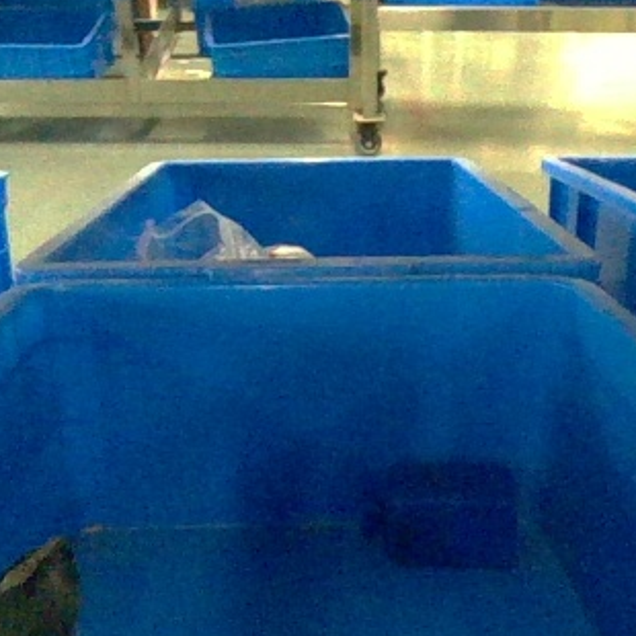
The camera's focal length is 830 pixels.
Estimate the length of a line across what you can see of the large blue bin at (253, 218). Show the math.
Physical span ≈ 33.9 cm
Edges: (87, 218), (546, 218)
Span in the image = 546 − 87 = 459 px
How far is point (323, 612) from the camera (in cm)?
43.8
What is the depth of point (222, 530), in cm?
50.4
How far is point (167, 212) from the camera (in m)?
0.863
